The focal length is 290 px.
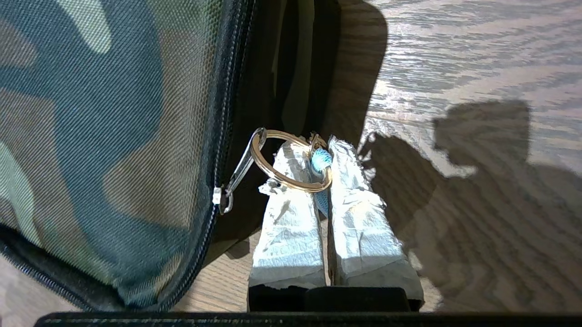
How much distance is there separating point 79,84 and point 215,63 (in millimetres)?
62

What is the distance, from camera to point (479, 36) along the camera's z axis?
8.12 inches

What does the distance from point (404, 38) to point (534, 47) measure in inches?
3.29

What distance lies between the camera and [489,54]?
20.6 centimetres

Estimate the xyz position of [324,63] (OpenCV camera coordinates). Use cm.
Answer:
(2.5, -7.9, 22.9)

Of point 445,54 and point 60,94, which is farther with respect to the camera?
point 445,54

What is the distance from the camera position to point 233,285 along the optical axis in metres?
0.317

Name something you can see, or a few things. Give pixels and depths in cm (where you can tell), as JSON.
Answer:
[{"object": "gold key ring", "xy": [273, 170]}, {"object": "bag", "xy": [113, 136], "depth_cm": 12.0}]

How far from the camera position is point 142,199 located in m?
0.123

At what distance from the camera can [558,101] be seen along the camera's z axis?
0.646ft

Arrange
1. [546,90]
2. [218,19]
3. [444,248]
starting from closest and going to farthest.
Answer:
[218,19]
[546,90]
[444,248]

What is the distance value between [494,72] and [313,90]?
0.420 ft

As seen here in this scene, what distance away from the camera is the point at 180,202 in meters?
0.119

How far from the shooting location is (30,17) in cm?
11.8

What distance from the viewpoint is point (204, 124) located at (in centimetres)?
11.0

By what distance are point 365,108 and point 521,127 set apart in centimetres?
11.0

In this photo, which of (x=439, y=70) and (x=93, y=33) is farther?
(x=439, y=70)

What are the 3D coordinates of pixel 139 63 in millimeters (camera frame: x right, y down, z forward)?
(-57, -38, 109)
